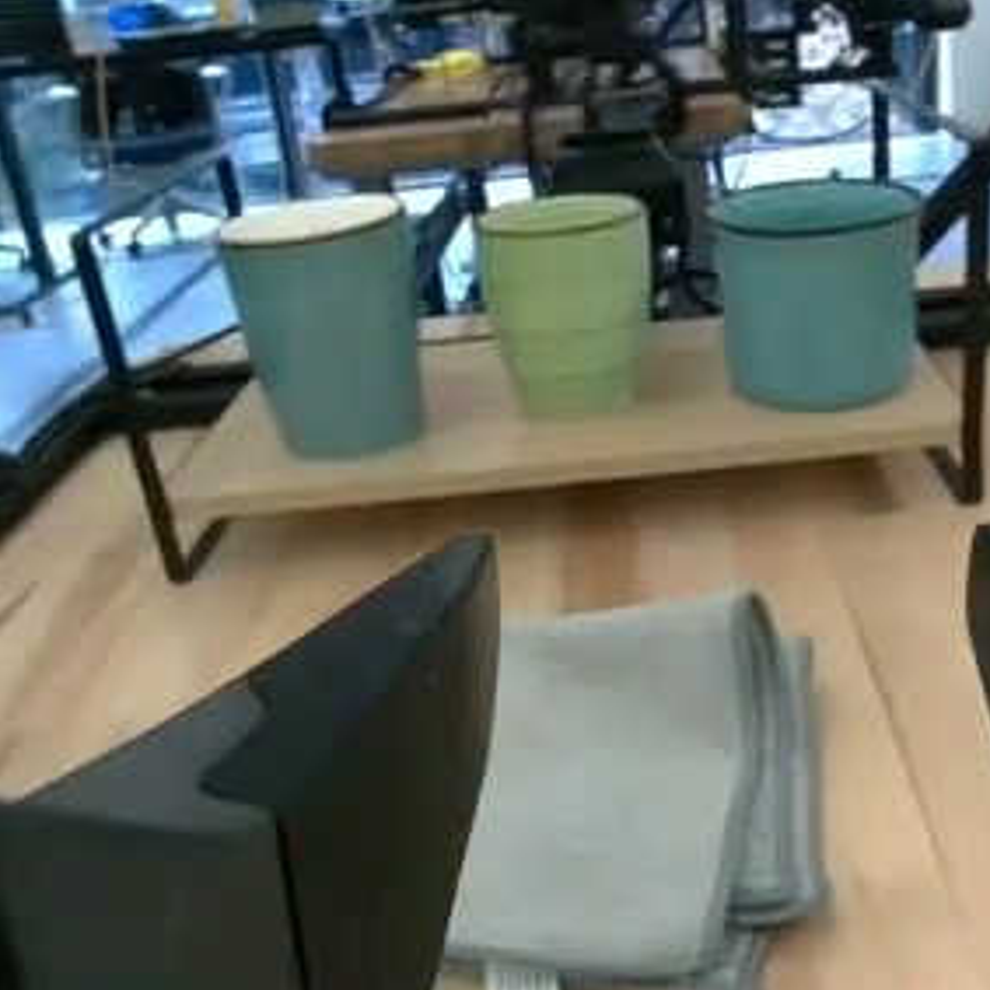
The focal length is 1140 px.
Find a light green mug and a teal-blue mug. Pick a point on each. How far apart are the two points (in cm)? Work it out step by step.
Light green mug: at (568, 243), depth: about 55.0 cm
Teal-blue mug: at (320, 250), depth: about 53.2 cm
Difference in the image plane: about 11.6 cm
Depth difference = 55.0 - 53.2 = 1.8 cm
Total distance = sqrt(difference in the image plane^2 + depth difference^2) = sqrt(11.6^2 + 1.8^2) = 11.7 cm
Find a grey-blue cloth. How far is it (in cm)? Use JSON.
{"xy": [648, 830], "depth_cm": 35.7}
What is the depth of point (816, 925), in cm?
33.4
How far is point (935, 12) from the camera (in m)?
1.82
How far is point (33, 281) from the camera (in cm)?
451.1
